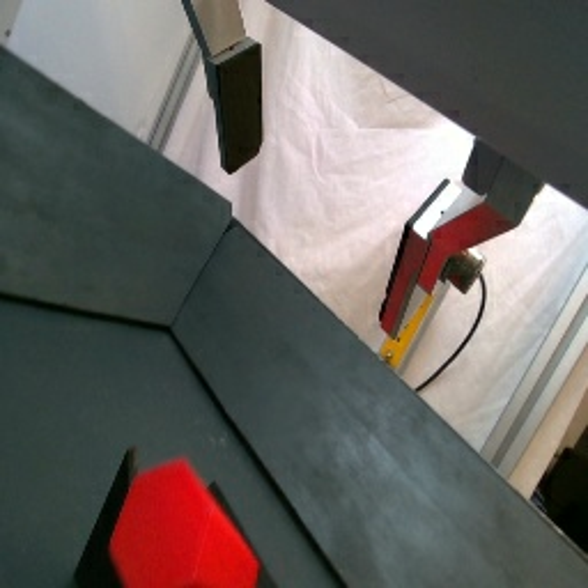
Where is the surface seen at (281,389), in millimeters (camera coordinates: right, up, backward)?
(-8, -93, -479)

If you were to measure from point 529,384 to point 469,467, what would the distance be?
0.131 metres

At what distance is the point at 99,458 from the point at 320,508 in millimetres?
229

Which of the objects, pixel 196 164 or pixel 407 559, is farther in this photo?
pixel 196 164

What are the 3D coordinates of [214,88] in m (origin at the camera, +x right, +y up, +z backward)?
(-0.026, 0.055, -0.127)

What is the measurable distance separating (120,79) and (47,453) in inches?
33.35

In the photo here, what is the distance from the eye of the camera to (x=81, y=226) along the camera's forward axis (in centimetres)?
44.1

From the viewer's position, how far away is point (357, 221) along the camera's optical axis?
2.214 feet

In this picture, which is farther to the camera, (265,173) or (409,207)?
(265,173)

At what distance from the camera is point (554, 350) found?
46.1 centimetres

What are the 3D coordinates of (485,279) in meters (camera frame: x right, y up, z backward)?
(0.302, 0.020, -0.543)

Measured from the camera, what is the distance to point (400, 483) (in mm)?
410

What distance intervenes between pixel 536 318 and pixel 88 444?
562mm

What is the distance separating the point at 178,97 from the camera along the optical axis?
0.952 metres

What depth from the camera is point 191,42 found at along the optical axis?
37.59 inches

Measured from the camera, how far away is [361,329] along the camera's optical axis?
0.629m

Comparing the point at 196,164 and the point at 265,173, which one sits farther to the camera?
the point at 196,164

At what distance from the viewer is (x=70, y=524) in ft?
0.801

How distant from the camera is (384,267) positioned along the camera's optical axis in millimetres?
630

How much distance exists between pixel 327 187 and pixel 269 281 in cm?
22.4

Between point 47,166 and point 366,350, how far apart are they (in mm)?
440

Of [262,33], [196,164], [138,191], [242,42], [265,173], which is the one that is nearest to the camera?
[242,42]

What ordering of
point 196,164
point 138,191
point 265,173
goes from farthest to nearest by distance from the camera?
1. point 196,164
2. point 265,173
3. point 138,191
